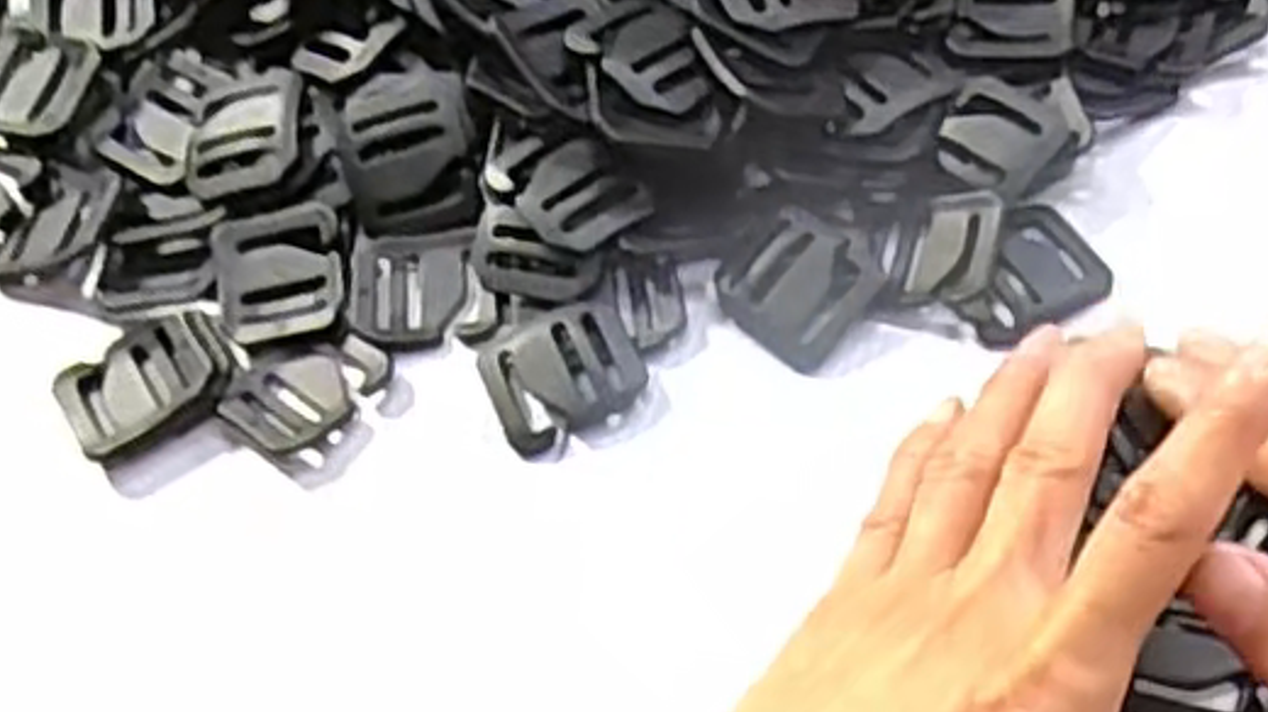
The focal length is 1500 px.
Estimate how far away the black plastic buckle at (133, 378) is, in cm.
35.0
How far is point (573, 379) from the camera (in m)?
0.343
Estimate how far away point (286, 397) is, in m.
0.346
